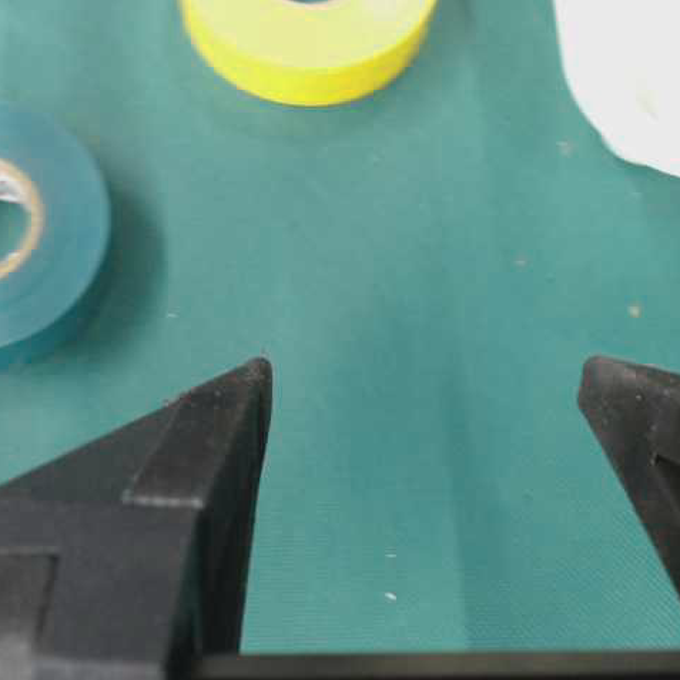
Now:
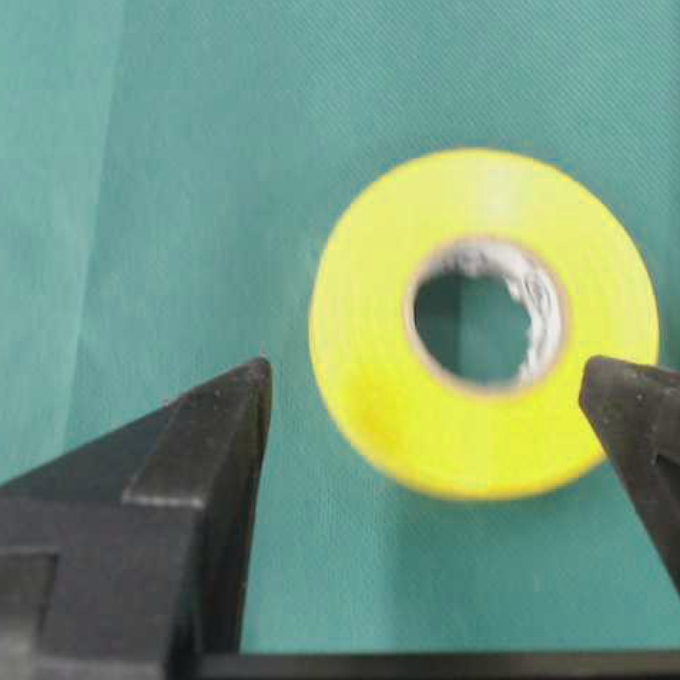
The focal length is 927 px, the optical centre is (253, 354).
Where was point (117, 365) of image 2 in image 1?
[41, 40]
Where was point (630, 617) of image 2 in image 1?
[451, 179]
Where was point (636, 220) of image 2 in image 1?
out of view
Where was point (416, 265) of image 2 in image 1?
out of view
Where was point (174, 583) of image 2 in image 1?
on the gripper
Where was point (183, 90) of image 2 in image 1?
out of view
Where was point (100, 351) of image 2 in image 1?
[27, 31]
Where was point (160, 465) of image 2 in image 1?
on the gripper
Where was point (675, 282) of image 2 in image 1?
out of view
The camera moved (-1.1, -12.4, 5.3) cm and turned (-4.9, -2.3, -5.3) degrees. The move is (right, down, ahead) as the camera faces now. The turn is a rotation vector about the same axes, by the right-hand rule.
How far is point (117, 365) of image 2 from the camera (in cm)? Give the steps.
In image 1: (41, 40)
Lens distortion: small
Without the rotation = (41, 40) rotated by (4.9, 2.3, 5.3) degrees = (108, -66)
Disparity in y = -66 − 365 = -431 px
Pixels from centre = -66 − 354 = -420 px
Depth = (focal length × move down − pixels from centre × move ahead) / disparity = (927 × (-12.4) − (-420) × 5.3) / (-431) = (-11494.8 − (-2226)) / (-431) = -9268.8 / (-431) = 21.5 cm
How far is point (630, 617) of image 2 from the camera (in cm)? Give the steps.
In image 1: (451, 179)
Lens distortion: small
Without the rotation = (451, 179) rotated by (4.9, 2.3, 5.3) degrees = (514, 115)
Disparity in y = 115 − 617 = -502 px
Pixels from centre = 115 − 354 = -239 px
Depth = (focal length × move down − pixels from centre × move ahead) / disparity = (927 × (-12.4) − (-239) × 5.3) / (-502) = (-11494.8 − (-1266.7)) / (-502) = -10228.1 / (-502) = 20.4 cm
